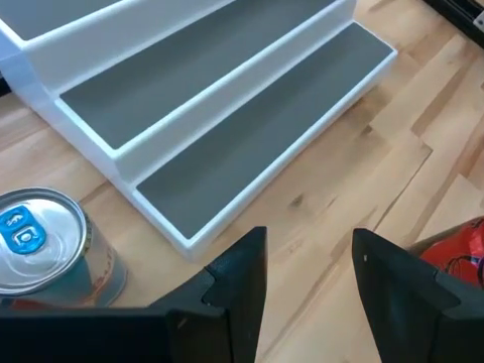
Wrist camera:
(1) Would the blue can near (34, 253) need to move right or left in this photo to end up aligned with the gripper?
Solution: right
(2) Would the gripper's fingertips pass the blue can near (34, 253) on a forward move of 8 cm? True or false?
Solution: true
